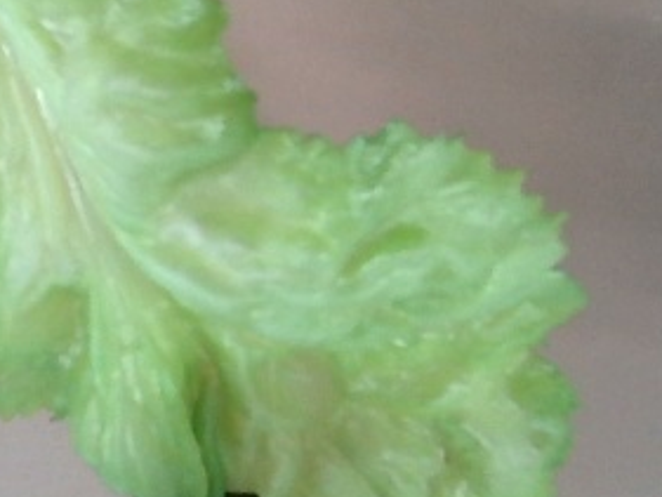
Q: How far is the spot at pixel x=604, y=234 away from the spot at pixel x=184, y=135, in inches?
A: 9.5
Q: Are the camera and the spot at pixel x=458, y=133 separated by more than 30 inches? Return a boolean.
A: false
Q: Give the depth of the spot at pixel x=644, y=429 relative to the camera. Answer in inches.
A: 15.2
